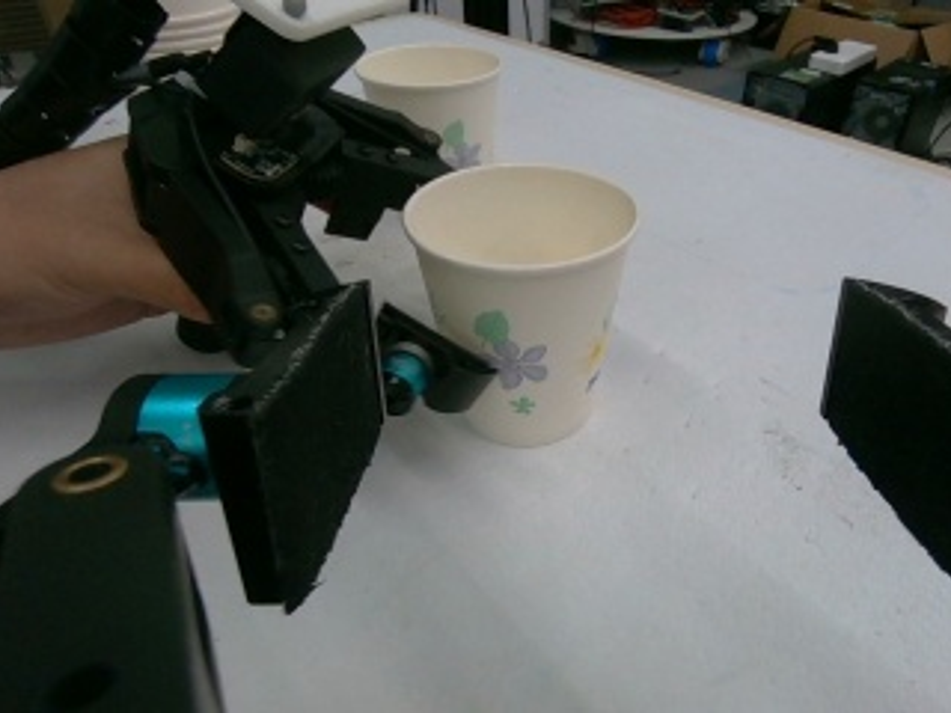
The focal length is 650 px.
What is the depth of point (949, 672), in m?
0.170
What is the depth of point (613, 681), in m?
0.168
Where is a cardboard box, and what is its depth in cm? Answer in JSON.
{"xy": [913, 34], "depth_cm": 210.6}
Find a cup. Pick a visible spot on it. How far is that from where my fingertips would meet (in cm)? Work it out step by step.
Where the fingertips would meet: pixel (602, 405), depth ~ 11.2 cm
Cup: pixel (518, 230), depth ~ 23.2 cm
Ahead = object depth - fingertip depth = 23.2 - 11.2 = 12.0 cm
Right of the fingertips ~ -2.1 cm
Down from the fingertips ~ -5.4 cm
Straight-line distance = sqrt(ahead**2 + right**2 + down**2) = sqrt(12.0**2 + (-2.1)**2 + (-5.4)**2) = 13.3 cm
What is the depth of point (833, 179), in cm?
40.6
